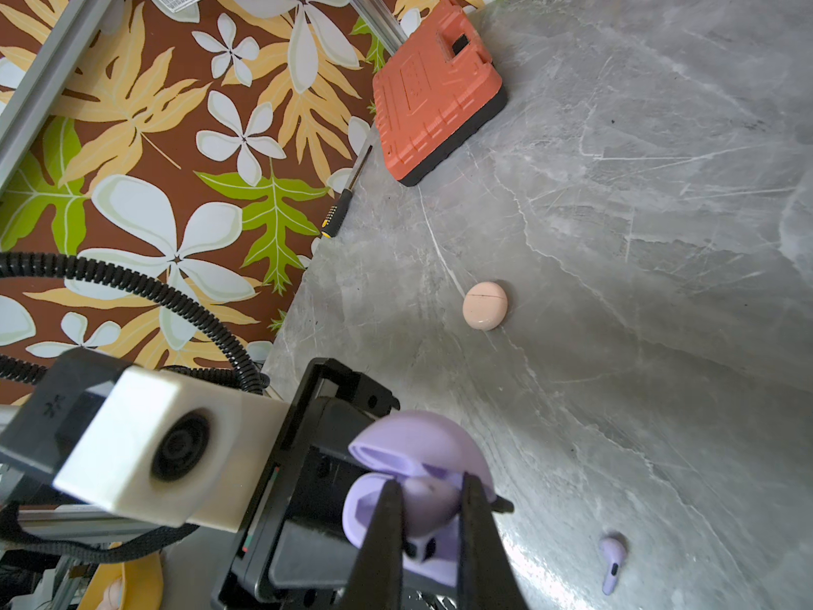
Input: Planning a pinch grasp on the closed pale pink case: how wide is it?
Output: approx. 1.9 inches
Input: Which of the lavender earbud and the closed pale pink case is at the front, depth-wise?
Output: the lavender earbud
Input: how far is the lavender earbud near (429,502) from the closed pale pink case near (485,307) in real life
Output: approx. 10.9 inches
